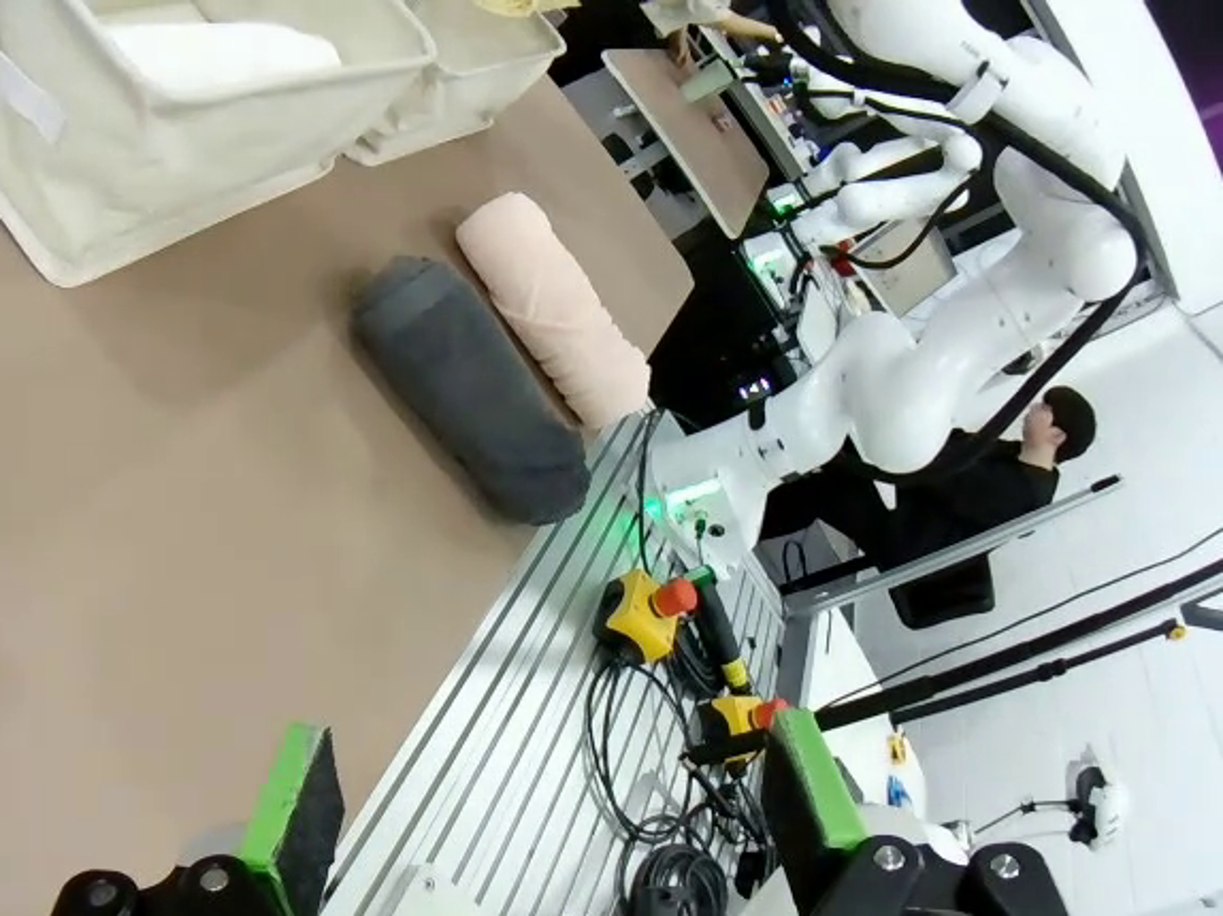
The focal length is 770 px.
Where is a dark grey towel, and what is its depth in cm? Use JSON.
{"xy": [429, 331], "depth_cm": 47.7}
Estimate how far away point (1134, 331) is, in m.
3.452
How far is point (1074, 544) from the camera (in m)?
2.629
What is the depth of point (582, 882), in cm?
67.3
